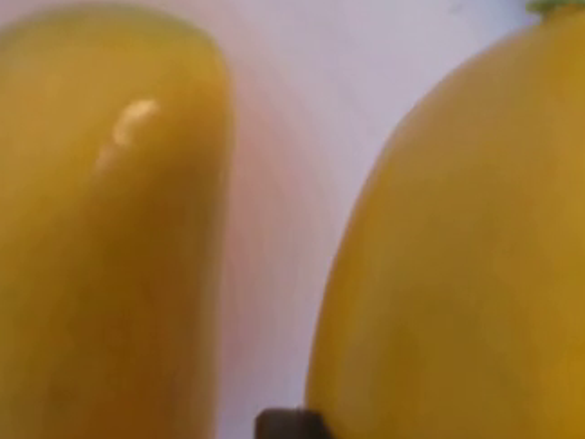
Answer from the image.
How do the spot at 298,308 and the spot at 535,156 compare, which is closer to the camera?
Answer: The spot at 535,156
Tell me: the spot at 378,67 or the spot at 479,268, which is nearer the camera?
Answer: The spot at 479,268
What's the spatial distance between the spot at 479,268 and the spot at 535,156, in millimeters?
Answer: Around 11 mm
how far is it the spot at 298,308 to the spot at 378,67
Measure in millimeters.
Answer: Around 49 mm
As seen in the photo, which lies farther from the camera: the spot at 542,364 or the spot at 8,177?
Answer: The spot at 8,177
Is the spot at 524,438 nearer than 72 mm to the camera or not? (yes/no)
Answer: No
